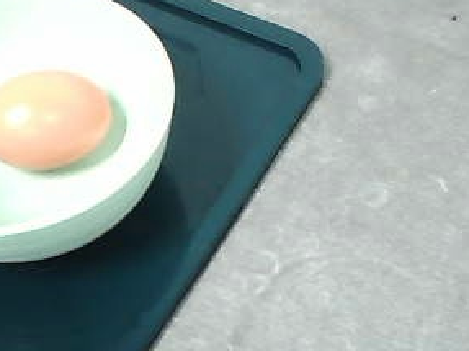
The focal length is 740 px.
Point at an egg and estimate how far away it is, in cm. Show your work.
Location: (43, 121)
Endpoints: (44, 71), (44, 170)
Size in the image = 170 − 71 = 99 px
Actual size ≈ 4.5 cm
Depth = focal length × actual size ÷ size in the image = 740 × 4.5 ÷ 99 = 33.6 cm
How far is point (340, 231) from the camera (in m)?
0.335
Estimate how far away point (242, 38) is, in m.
0.392
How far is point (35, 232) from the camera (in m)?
0.270
